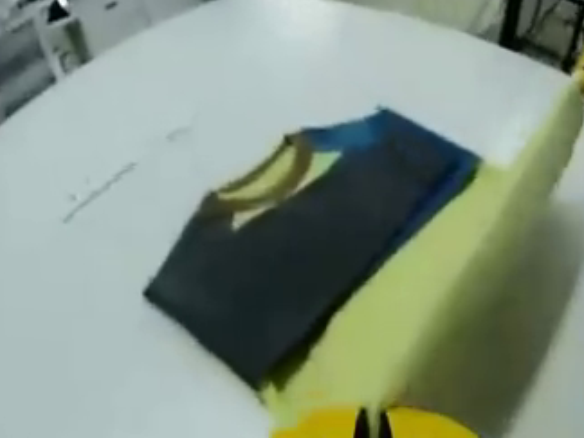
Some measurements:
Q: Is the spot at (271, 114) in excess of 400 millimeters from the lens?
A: Yes
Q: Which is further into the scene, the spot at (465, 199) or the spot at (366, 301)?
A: The spot at (465, 199) is the farther one.
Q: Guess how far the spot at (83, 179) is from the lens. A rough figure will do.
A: Estimated at 489 millimeters.
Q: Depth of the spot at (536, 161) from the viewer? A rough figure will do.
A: Roughly 175 millimeters from the viewpoint.
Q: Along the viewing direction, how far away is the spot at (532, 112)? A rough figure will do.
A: Approximately 436 millimeters.
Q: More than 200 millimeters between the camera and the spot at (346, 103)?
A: Yes
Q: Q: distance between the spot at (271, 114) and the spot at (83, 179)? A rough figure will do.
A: ~283 millimeters
